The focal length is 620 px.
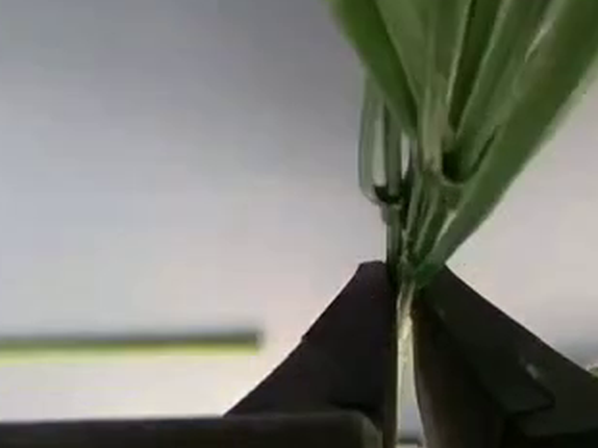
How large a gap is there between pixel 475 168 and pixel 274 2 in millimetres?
43

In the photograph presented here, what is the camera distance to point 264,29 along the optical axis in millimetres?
107

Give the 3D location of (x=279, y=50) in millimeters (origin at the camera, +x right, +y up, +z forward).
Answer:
(-3, 31, 111)

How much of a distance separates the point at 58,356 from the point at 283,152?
5.97 inches

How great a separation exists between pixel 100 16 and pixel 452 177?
6.5 centimetres

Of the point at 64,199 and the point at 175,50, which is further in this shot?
the point at 64,199

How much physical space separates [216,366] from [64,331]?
57 mm

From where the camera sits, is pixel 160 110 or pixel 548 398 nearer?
pixel 548 398

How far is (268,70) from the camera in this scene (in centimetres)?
11.5

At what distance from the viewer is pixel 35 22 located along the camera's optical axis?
0.108m

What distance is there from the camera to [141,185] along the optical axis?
14.8cm

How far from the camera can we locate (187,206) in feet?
0.506

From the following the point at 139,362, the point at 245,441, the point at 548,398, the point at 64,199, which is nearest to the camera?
the point at 245,441

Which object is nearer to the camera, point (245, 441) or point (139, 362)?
point (245, 441)

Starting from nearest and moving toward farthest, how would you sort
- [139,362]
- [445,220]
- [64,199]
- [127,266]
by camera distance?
1. [445,220]
2. [64,199]
3. [127,266]
4. [139,362]

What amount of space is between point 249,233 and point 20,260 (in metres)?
0.067

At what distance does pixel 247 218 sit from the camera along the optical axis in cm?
15.8

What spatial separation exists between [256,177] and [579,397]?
0.311ft

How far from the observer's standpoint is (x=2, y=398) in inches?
11.21

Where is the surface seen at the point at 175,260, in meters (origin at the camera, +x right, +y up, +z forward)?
(-0.034, -0.010, 0.177)

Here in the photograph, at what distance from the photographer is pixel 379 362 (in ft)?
0.229

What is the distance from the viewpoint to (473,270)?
0.176 m

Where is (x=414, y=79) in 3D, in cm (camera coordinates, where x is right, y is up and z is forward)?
(1.7, 2.2, 9.1)
